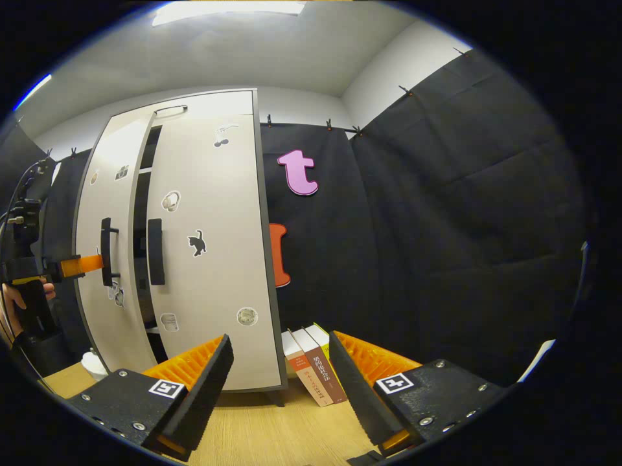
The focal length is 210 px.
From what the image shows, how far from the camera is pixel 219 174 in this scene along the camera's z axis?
0.405m

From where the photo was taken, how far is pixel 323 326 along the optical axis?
85.1 centimetres

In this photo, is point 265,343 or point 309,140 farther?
point 309,140

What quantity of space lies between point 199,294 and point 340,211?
0.786 m

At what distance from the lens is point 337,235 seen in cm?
96.5

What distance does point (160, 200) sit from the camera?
0.350 meters

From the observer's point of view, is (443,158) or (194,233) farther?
(443,158)

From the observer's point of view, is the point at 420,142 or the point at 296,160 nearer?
the point at 420,142

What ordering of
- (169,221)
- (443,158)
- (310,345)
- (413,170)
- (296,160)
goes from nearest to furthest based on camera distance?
1. (169,221)
2. (310,345)
3. (443,158)
4. (413,170)
5. (296,160)

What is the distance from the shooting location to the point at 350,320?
88.3 cm

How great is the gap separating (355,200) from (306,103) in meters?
1.416

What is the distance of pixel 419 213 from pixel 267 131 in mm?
896

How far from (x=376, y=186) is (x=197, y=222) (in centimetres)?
91.3

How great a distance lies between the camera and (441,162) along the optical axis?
0.657 metres

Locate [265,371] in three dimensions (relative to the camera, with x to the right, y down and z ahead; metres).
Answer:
(-0.086, 0.358, 0.362)

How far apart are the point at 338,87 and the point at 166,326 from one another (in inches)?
101.94

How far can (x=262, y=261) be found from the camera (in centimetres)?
40.2

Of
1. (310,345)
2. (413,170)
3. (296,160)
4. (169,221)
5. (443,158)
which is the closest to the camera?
(169,221)

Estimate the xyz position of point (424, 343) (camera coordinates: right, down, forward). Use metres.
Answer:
(0.511, 0.516, 0.662)

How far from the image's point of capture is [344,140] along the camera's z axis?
1.127 m

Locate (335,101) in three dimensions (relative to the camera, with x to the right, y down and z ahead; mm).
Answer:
(343, -1599, 1812)

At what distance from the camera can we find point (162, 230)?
0.342m
